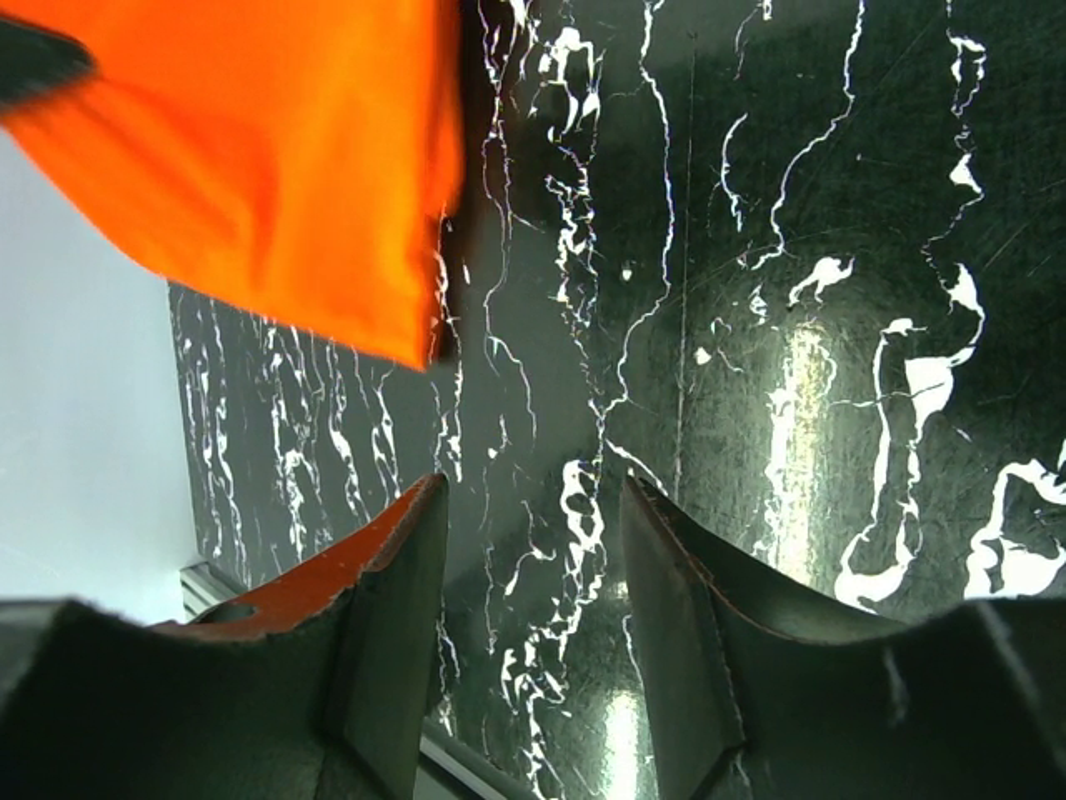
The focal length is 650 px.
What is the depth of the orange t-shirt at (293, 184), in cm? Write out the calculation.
Physical span ~ 21.3 cm
Endpoints: (57, 184), (458, 184)
Apparent span = 458 - 57 = 401 px
Depth = focal length * physical span / apparent span = 650 * 21.3 / 401 = 34.5 cm
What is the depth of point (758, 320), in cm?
23.9
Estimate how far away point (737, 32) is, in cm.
22.9
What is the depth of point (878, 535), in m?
0.22
